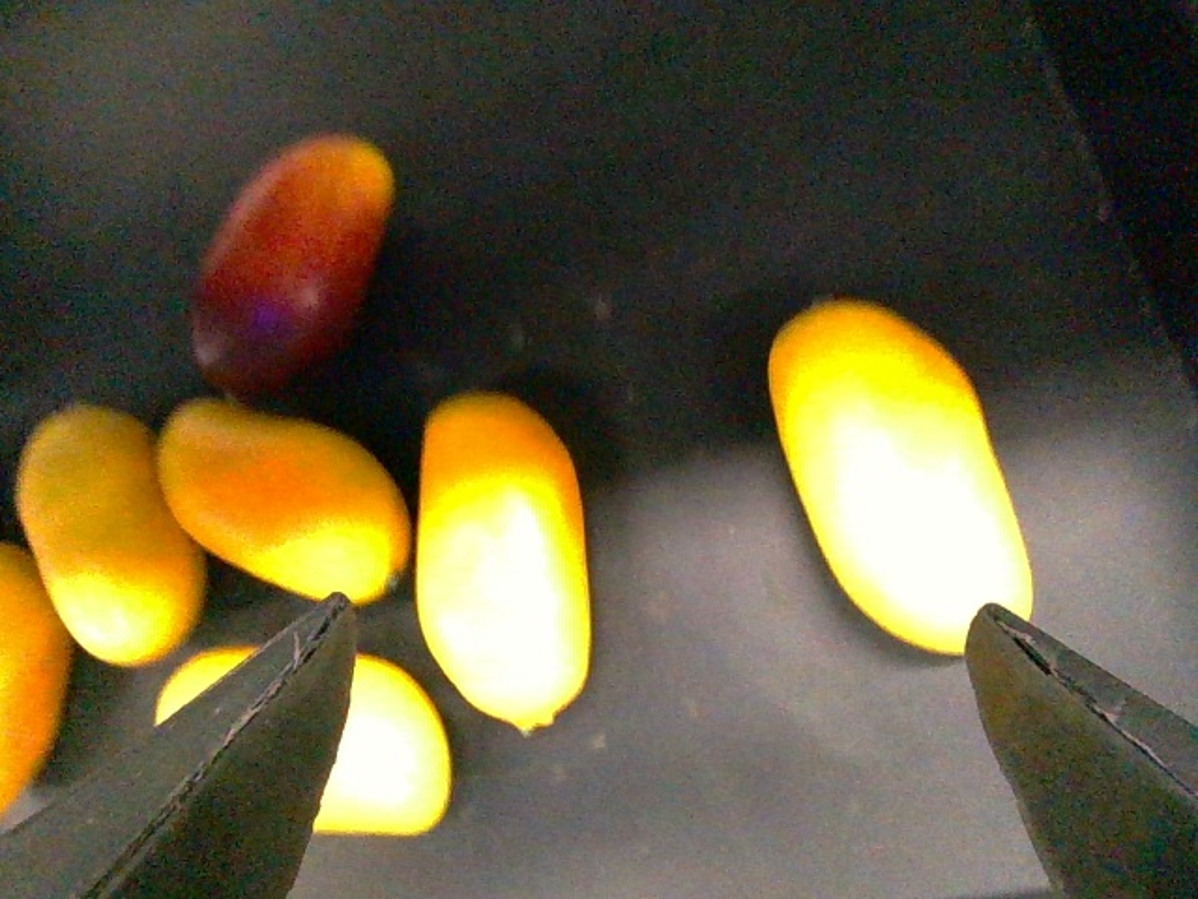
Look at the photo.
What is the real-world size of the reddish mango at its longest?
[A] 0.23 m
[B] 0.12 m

[B] 0.12 m

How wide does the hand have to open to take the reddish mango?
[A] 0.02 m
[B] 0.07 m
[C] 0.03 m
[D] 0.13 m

[B] 0.07 m

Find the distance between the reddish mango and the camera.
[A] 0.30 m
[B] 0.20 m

[A] 0.30 m

